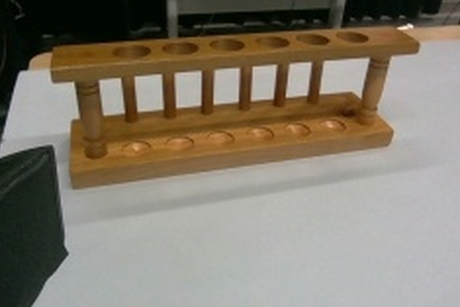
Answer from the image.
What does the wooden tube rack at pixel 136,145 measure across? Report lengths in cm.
I'd estimate 9.0 cm.

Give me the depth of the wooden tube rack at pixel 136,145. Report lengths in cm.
It's about 30.1 cm away.

